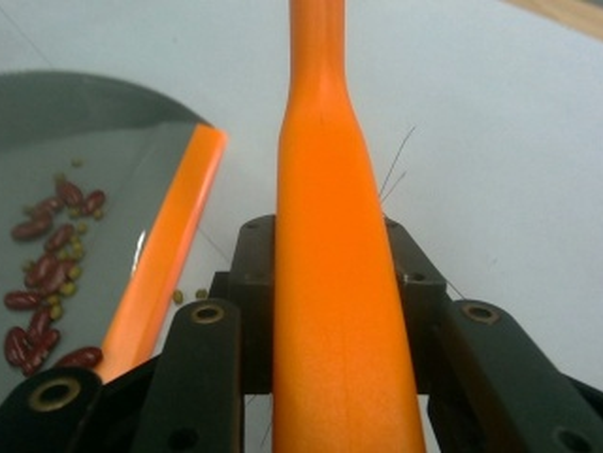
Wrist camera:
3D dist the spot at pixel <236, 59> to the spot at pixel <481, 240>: 18.5 cm
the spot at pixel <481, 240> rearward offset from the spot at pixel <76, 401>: 13.6 cm
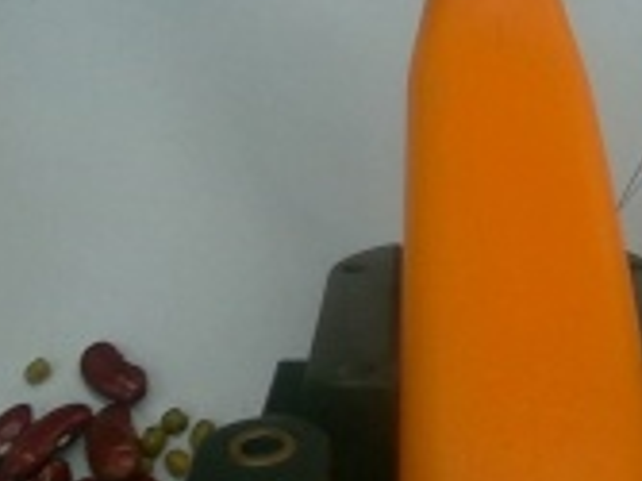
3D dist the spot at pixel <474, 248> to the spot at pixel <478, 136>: 1.6 cm
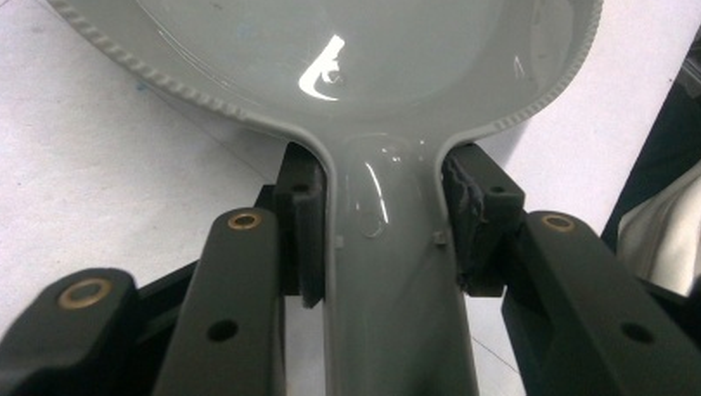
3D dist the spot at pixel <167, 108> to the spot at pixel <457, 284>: 9.8 cm
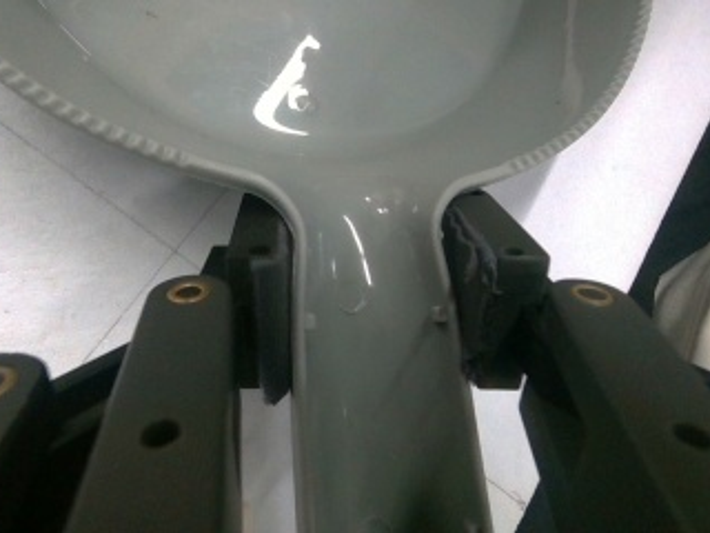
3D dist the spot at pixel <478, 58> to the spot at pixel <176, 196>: 8.7 cm
